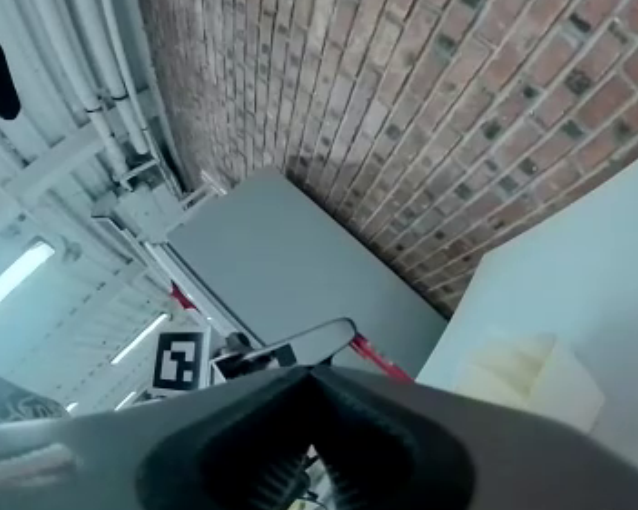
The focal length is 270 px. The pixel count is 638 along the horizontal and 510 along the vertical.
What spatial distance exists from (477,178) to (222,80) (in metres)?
0.99

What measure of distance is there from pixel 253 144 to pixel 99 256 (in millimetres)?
2631

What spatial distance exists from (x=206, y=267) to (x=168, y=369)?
2.112ft

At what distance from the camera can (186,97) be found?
1235 millimetres

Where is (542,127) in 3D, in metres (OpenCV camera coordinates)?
(0.420, -0.227, 0.399)

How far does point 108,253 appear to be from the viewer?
8.689 ft

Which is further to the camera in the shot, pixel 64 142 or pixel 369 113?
pixel 64 142

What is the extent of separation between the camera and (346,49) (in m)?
0.55

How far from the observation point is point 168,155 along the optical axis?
211.1 centimetres

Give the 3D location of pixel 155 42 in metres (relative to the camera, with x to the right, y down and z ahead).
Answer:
(-0.842, -1.079, 1.037)

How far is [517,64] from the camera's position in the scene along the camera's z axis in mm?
354

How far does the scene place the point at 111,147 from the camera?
4.528ft

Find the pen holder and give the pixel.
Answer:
(542, 380)

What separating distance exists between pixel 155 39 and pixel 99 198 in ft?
5.46

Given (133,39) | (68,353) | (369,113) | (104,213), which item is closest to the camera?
(369,113)

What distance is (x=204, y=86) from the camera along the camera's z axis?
3.417 feet

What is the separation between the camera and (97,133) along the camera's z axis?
1.45 m

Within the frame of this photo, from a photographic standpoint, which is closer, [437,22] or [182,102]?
[437,22]
